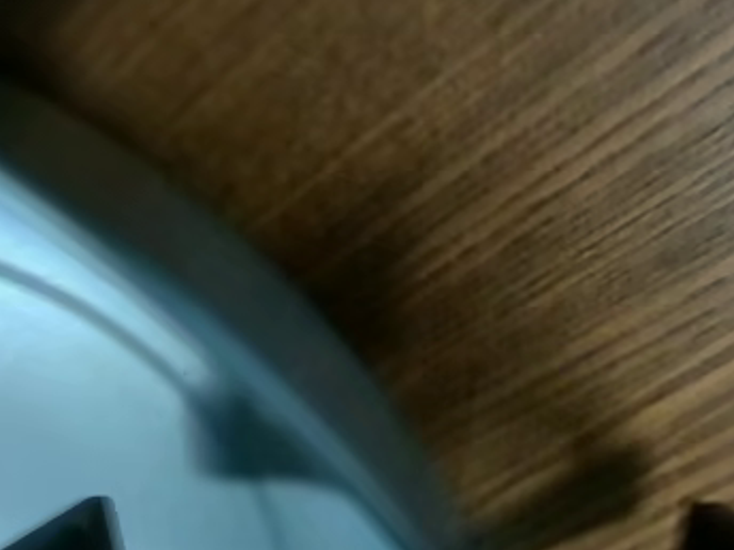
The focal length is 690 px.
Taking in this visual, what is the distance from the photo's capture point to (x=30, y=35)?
93 mm

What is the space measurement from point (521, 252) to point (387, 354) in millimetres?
25

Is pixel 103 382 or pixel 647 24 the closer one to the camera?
pixel 647 24

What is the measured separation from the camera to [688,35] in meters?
0.08

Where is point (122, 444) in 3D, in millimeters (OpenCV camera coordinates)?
(-38, 27, 111)

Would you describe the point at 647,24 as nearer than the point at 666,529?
Yes

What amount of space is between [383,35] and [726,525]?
73 millimetres

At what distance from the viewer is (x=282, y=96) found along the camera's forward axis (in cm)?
9.0

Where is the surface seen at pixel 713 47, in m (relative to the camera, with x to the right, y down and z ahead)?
(0.041, -0.027, 0.079)

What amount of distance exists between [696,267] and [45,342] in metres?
0.09

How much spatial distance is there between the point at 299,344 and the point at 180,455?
3.1cm

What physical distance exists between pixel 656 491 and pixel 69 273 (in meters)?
0.09

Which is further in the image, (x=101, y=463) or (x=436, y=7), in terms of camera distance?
(x=101, y=463)

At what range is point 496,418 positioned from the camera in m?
0.10

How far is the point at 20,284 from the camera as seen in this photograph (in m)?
0.10

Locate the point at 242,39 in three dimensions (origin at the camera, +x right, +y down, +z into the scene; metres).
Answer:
(-0.015, -0.030, 0.088)

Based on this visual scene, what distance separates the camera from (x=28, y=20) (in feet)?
0.30

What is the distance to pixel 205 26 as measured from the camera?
0.09 metres

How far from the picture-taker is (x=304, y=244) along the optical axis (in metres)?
0.10

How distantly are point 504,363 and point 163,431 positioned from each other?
5.3 centimetres

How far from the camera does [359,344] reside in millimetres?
101
